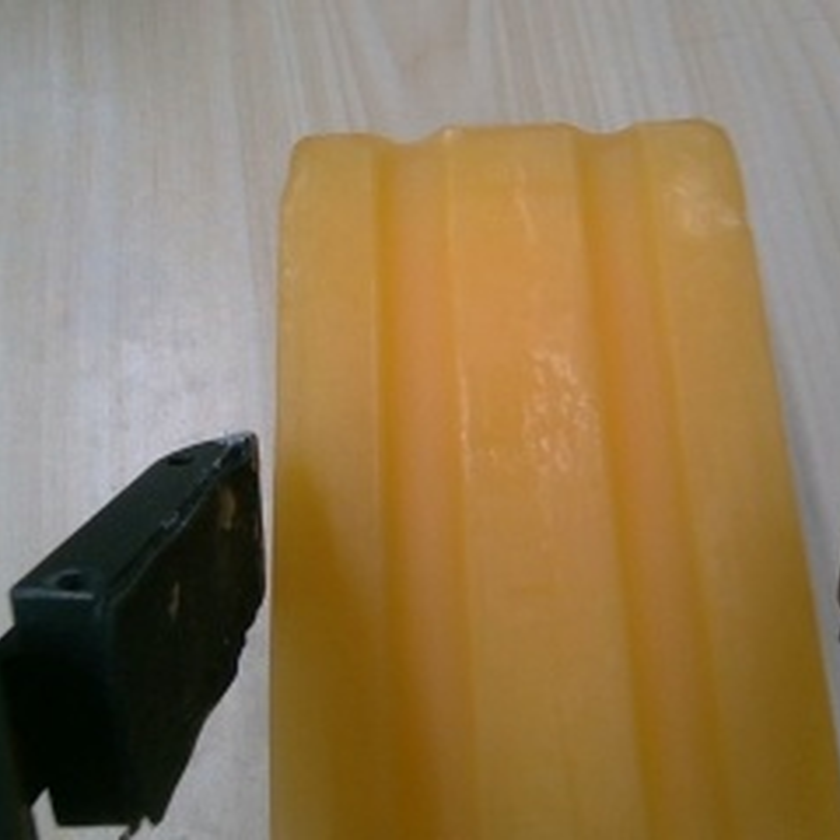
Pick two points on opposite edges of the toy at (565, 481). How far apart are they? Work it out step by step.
Actual size: about 7.0 cm
Opposite edges: (278, 481), (792, 481)
Size in the image = 792 - 278 = 514 px
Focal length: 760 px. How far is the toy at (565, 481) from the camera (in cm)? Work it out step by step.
Depth = focal length * actual size / size in the image = 760 * 7.0 / 514 = 10.4 cm
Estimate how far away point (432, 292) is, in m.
0.109
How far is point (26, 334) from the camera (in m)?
0.202
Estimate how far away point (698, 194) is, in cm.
11.2
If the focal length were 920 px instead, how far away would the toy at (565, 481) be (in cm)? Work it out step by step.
Depth = focal length * actual size / size in the image = 920 * 7.0 / 514 = 12.5 cm
